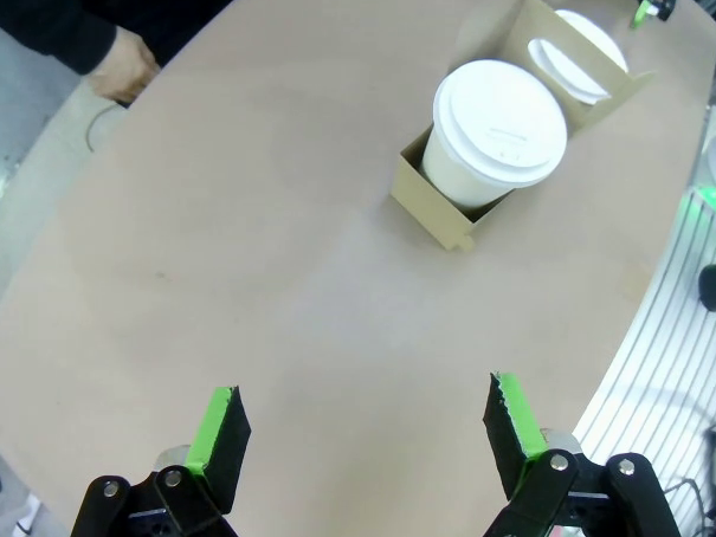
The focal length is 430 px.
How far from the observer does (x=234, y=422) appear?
12.3 cm

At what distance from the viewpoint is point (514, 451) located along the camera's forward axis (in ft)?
0.34

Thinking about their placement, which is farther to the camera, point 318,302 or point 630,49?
point 630,49

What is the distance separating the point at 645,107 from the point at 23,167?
6.571ft

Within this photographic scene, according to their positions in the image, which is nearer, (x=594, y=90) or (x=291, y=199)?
(x=594, y=90)

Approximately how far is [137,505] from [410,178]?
1.003ft

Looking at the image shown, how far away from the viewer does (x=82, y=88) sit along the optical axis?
4.678 ft

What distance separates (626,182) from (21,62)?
2.44 m

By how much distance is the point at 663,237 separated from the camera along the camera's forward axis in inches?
16.39

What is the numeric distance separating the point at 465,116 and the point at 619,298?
298 mm

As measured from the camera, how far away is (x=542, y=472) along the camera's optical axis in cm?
8.4

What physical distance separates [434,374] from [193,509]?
32.8cm

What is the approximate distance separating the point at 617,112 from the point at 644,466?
50.4cm

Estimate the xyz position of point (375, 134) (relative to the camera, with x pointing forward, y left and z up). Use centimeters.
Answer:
(42.5, -1.8, 13.8)

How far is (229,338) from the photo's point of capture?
15.26 inches

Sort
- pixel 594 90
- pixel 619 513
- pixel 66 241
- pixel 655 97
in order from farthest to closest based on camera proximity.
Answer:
pixel 655 97 > pixel 66 241 > pixel 594 90 > pixel 619 513

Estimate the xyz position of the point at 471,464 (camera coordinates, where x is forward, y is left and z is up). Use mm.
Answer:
(371, -109, -187)

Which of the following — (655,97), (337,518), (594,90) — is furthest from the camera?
(655,97)

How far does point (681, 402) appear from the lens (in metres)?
0.52

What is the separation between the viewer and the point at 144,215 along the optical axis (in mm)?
407

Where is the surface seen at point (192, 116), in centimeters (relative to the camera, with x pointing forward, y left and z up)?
(42.7, 18.1, 16.7)

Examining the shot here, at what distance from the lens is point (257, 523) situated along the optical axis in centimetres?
35.6

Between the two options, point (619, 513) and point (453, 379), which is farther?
point (453, 379)
